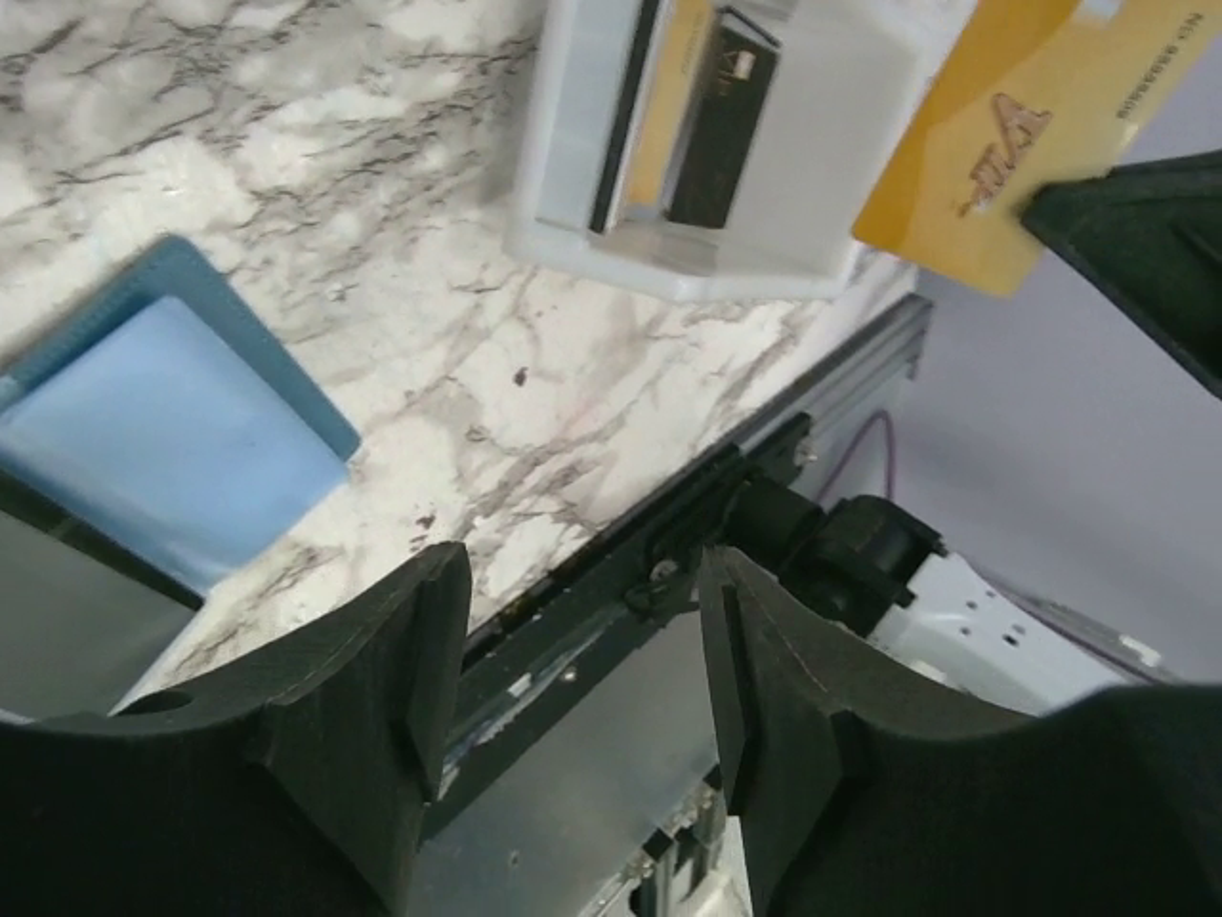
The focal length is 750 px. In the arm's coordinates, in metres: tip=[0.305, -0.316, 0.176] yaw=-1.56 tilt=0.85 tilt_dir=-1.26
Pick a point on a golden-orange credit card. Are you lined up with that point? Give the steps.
Golden-orange credit card: pixel (1051, 85)
Going straight down, the gripper lands at: (229, 327)
Gap right in the picture: about 0.157 m
Gap up in the picture: about 0.069 m
Picture right, in the arm's axes = (cos(yaw), sin(yaw)) = (cos(-1.56), sin(-1.56)) = (0.011, -1.000)
Picture up, in the arm's axes = (-sin(yaw), cos(yaw)) = (1.000, 0.011)
Move = gap right * picture right + gap up * picture up = 0.157 * (0.011, -1.000) + 0.069 * (1.000, 0.011) = (0.071, -0.156) m
New position = tip + move = (0.305, -0.316) + (0.071, -0.156) = (0.376, -0.472) m
Length of the move = sqrt(0.071^2 + (-0.156)^2) = 0.171 m
Lined up (within 0.02 m)? 0.171 >= 0.02, so no
